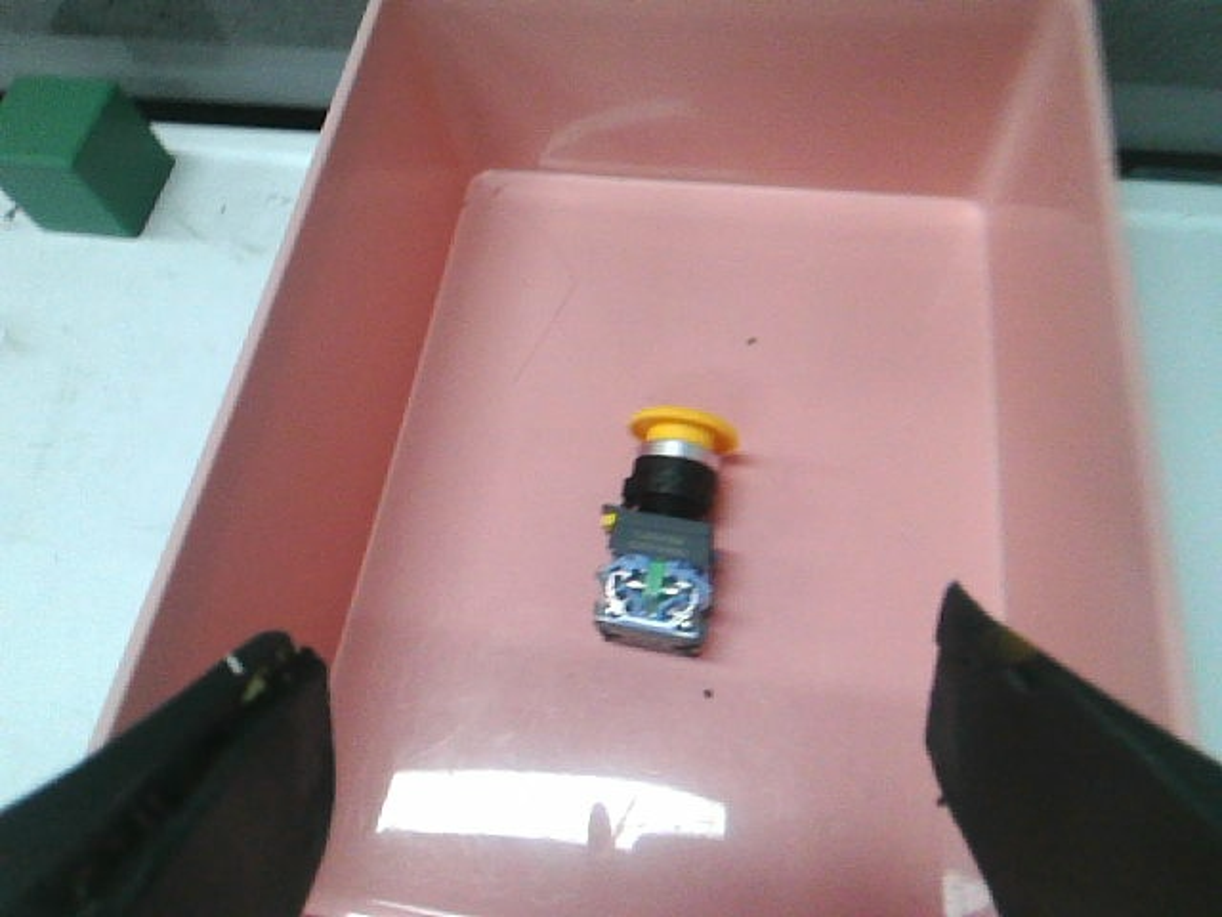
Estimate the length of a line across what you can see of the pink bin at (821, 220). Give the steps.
Real size ≈ 23.5 cm
Edges: (205, 458), (1142, 458)
Size in pixels = 1142 − 205 = 937 px
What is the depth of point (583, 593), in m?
0.326
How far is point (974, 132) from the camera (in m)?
0.353
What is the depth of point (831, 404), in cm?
34.9
